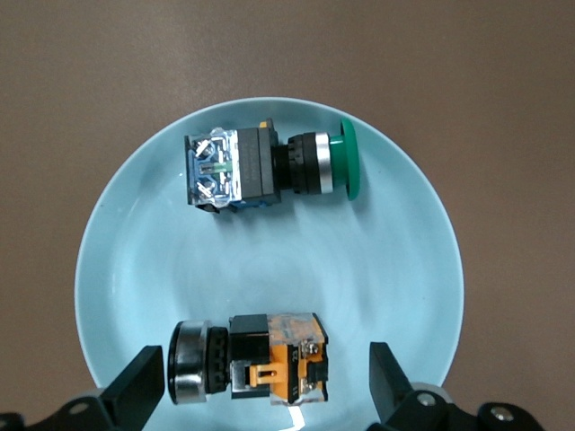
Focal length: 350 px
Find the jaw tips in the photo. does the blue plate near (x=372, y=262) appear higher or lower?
higher
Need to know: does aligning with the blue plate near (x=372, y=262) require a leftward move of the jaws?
no
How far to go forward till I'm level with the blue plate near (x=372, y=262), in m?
0.018 m
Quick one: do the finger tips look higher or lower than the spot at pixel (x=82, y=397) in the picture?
higher
